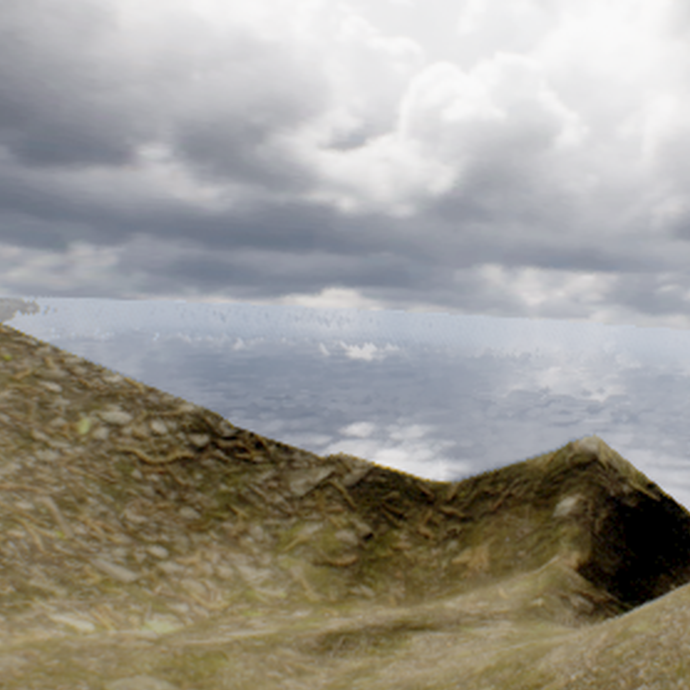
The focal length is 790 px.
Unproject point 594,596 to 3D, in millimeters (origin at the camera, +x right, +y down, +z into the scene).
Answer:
(8076, 8012, 24848)

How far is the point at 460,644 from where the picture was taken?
1767 centimetres

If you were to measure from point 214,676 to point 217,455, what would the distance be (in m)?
18.4

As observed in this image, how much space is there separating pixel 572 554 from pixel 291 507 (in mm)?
10926

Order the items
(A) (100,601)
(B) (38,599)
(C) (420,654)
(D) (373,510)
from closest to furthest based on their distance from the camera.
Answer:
(C) (420,654) < (B) (38,599) < (A) (100,601) < (D) (373,510)

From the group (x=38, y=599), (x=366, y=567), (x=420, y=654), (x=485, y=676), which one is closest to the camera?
(x=485, y=676)

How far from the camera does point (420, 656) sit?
16.6m

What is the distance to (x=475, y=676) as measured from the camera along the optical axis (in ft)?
41.3

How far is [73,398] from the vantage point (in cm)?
3390

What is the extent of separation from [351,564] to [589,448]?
32.9ft

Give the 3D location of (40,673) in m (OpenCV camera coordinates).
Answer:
(-4.67, 5.23, 14.11)

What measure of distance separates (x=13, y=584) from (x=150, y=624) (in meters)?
3.54

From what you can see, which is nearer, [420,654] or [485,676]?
[485,676]

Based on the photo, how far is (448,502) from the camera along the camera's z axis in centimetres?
3189

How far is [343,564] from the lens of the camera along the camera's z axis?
29.0m

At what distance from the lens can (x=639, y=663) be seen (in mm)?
9842

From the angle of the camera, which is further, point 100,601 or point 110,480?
point 110,480

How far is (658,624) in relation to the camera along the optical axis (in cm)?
1063

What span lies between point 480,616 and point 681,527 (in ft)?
38.7

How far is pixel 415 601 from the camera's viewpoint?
27.3 metres

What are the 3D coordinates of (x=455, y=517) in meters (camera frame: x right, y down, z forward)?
(4.52, 6.66, 30.88)

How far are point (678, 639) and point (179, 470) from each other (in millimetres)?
24490
